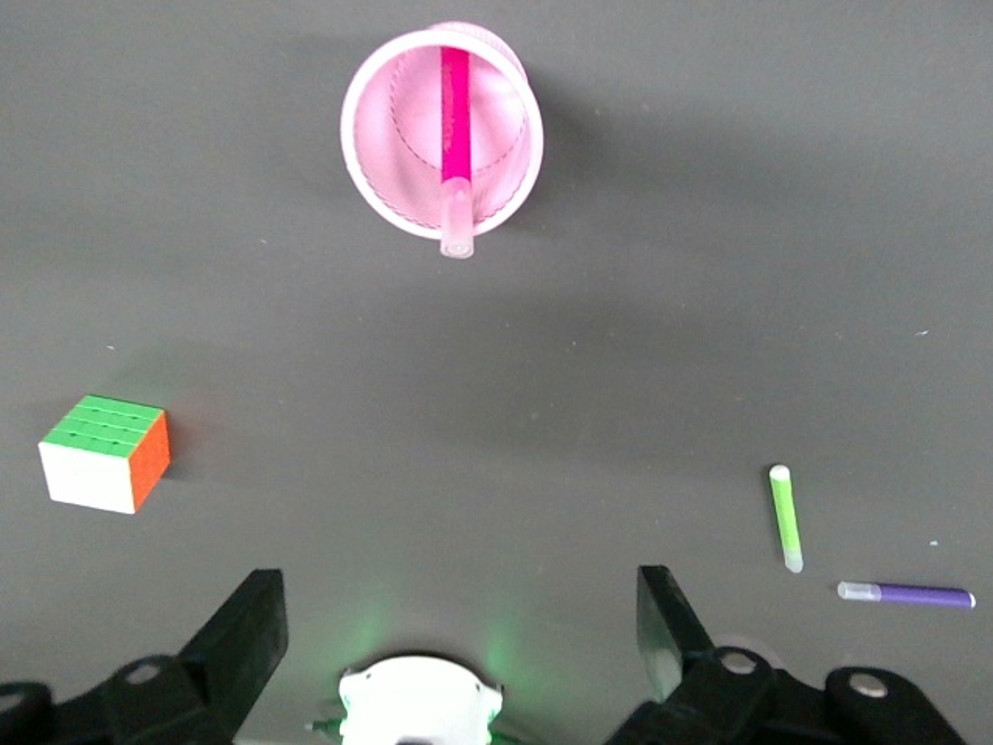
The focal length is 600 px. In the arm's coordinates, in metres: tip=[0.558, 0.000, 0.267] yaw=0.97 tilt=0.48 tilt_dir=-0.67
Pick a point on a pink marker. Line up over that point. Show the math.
Pink marker: pixel (456, 132)
Going straight down, the gripper lands at: (496, 248)
Error right in the image ~ -0.014 m
Error up in the image ~ 0.086 m
Image right, in the arm's axes = (cos(yaw), sin(yaw)) = (cos(0.97), sin(0.97)) = (0.565, 0.825)
Image up, in the arm's axes = (-sin(yaw), cos(yaw)) = (-0.825, 0.565)
Move = error right * image right + error up * image up = -0.014 * (0.565, 0.825) + 0.086 * (-0.825, 0.565) = (-0.079, 0.037) m
Goal = tip + move = (0.558, 0.000) + (-0.079, 0.037) = (0.479, 0.037) m
Distance to move = sqrt((-0.079)**2 + 0.037**2) = 0.087 m
Lined up before the move (within 0.02 m)? 0.087 >= 0.02, so no
